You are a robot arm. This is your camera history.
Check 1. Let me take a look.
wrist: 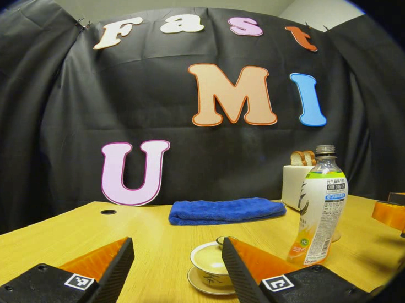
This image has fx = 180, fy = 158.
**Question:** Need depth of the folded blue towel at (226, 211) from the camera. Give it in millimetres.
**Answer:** 500 millimetres.

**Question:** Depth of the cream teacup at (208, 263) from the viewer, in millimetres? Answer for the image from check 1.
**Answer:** 162 millimetres.

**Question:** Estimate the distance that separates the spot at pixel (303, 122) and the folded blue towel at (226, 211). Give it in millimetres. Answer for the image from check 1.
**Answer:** 556 millimetres.

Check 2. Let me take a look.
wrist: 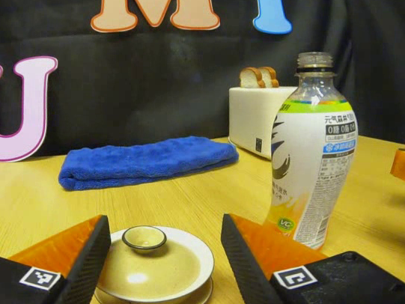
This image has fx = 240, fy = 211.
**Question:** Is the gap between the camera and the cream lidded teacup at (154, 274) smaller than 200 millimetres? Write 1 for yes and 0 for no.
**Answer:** 1

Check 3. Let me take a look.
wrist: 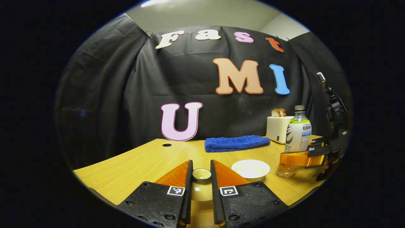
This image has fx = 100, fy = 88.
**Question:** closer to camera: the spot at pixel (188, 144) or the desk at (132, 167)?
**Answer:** The desk at (132, 167).

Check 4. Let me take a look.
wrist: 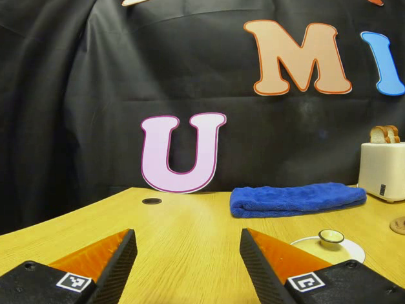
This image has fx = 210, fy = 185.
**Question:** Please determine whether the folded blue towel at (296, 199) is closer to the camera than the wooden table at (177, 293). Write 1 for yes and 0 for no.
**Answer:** 0

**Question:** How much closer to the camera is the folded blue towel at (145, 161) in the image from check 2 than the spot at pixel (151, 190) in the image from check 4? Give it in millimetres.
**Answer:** 233 millimetres.

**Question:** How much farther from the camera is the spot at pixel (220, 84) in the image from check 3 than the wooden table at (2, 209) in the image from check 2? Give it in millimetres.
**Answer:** 413 millimetres.

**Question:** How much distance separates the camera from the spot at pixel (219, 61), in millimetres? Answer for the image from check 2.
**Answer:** 655 millimetres.

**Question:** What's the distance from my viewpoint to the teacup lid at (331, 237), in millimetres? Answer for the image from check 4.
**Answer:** 250 millimetres.

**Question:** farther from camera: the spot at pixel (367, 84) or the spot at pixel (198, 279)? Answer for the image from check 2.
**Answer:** The spot at pixel (367, 84).

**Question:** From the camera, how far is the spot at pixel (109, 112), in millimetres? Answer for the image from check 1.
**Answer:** 679 millimetres.

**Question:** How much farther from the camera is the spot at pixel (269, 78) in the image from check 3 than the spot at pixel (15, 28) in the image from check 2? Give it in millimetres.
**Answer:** 240 millimetres.

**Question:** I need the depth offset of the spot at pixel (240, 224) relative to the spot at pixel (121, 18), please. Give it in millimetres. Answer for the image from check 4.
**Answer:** -317 millimetres.

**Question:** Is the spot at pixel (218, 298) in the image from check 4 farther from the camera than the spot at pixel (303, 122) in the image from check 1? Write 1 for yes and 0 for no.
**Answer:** 0

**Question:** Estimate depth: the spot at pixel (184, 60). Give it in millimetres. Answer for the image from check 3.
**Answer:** 696 millimetres.

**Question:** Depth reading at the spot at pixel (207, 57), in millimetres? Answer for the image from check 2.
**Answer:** 636 millimetres.

